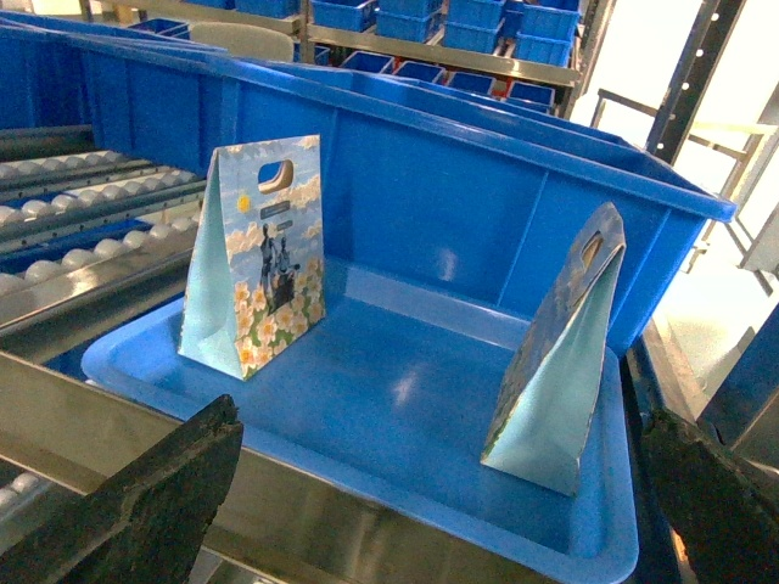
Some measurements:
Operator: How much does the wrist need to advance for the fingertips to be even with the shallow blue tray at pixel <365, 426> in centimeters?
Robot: About 16.2 centimetres
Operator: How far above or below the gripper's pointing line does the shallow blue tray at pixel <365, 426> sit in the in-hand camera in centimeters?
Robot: Down by 16.1 centimetres
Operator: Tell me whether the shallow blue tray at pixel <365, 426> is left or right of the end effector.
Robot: Left
